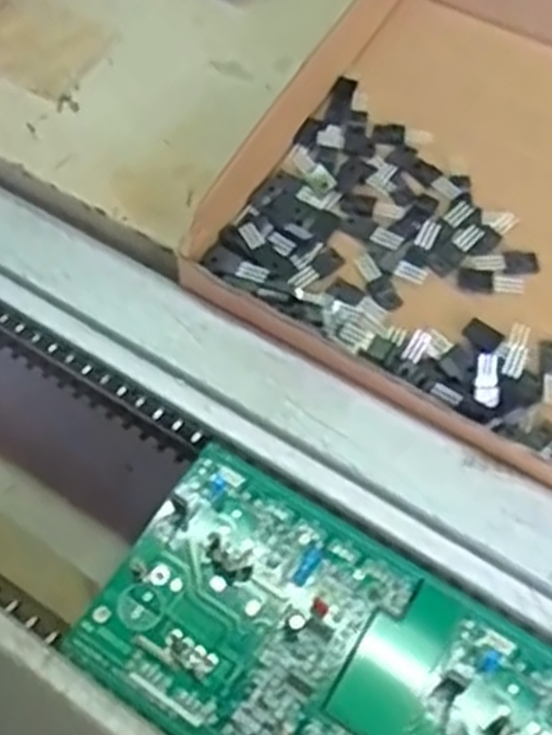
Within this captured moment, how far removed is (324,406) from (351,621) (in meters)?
0.080

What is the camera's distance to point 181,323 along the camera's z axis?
14.71 inches

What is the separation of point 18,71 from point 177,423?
0.234 m

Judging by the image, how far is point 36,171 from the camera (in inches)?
17.09

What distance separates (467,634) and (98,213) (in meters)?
0.247

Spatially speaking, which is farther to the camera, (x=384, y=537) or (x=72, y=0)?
(x=72, y=0)

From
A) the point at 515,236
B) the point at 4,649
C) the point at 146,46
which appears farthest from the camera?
the point at 146,46

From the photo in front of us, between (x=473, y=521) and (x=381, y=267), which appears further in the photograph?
(x=381, y=267)

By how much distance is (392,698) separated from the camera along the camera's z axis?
31.5 centimetres

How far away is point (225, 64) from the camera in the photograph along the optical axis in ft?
1.552

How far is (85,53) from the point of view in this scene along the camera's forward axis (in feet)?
1.560

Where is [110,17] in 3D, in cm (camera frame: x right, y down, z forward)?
(-9.5, -20.3, 49.0)

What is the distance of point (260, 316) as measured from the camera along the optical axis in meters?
0.372

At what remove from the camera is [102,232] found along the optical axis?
0.430m

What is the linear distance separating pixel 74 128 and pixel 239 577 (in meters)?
0.256

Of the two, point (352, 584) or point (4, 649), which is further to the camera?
point (352, 584)

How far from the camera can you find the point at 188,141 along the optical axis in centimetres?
44.3

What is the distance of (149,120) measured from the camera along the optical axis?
455mm

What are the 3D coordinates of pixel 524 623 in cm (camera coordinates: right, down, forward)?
(8.6, 8.8, 33.0)

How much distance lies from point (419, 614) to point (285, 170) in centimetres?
20.8

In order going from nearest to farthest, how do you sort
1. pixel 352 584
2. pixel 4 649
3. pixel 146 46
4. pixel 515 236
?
1. pixel 4 649
2. pixel 352 584
3. pixel 515 236
4. pixel 146 46

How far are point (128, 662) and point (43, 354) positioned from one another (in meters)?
0.139

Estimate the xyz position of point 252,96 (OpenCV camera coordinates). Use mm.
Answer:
(-12, -143, 459)
